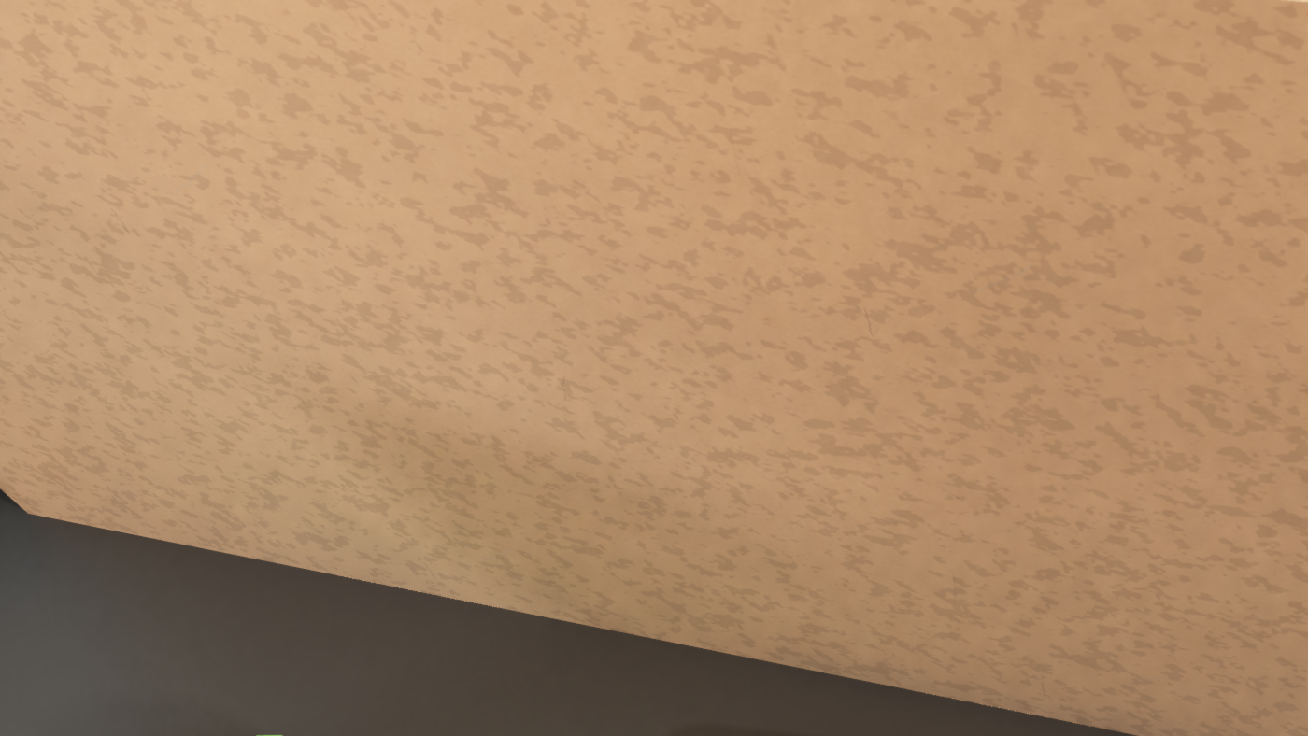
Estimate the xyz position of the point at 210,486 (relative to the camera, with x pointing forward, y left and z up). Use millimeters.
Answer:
(504, 88, -24)

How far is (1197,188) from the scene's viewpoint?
0.291 m

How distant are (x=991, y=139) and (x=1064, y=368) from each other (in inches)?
2.13

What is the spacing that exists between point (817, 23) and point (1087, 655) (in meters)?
0.176

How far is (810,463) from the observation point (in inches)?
15.61

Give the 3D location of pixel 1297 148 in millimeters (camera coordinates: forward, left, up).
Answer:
(277, -70, 24)

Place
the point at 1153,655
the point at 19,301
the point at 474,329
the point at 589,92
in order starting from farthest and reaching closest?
the point at 19,301 > the point at 1153,655 > the point at 474,329 > the point at 589,92

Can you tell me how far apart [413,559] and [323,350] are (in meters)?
0.090

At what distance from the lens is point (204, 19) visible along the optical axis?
33.4 centimetres

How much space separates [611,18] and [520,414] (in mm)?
128

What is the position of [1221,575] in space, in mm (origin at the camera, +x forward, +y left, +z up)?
(383, -86, -31)

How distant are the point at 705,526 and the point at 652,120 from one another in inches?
5.13

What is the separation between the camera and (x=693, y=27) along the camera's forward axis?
296 mm

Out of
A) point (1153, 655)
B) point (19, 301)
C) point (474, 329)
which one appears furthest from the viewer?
point (19, 301)

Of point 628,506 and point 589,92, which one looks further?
point 628,506

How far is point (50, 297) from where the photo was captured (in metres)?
0.442

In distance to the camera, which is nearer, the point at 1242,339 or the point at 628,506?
the point at 1242,339

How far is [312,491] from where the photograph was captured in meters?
0.487

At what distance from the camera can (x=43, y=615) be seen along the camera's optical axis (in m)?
0.548

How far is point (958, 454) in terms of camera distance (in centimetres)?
37.6

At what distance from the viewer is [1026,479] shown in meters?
0.375

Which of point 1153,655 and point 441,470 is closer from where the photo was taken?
point 1153,655

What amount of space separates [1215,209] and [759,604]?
18.3cm
